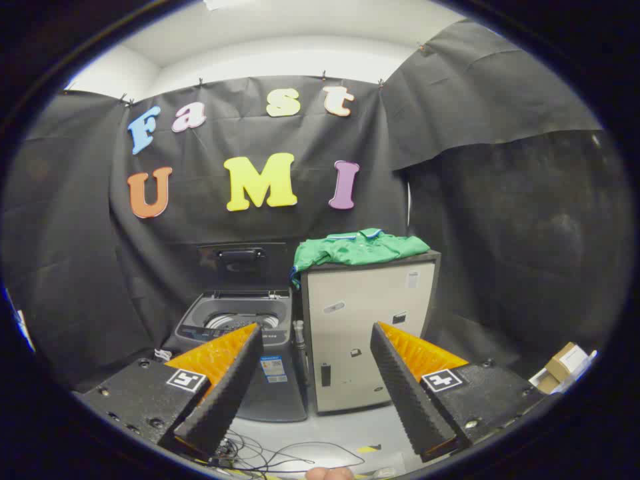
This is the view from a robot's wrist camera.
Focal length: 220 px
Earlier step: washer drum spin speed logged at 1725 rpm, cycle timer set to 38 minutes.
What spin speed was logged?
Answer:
The logged spin speed was 1725 rpm.
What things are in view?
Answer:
Gripper jaws, washing machine, cabinet, green fabric, colourful letters, black curtains, cables, cardboard box
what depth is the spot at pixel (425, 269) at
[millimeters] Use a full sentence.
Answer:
In camera coordinates, the spot at pixel (425, 269) has a depth of 544 mm.
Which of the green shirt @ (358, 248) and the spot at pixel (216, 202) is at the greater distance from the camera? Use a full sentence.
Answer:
Depth comparison of the green shirt @ (358, 248) and the spot at pixel (216, 202): the farther is the spot at pixel (216, 202).
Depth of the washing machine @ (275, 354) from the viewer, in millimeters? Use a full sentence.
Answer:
From where the picture was taken, the washing machine @ (275, 354) is about 543 mm away.
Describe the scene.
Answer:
A two-jawed gripper with orange and black fingers points into a space lined with black curtains. Ahead are an open top-loading washing machine and a pale cabinet with green fabric draped on top. Colourful letters on the curtain behind spell "Fast UMI".
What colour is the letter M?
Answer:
Yellow
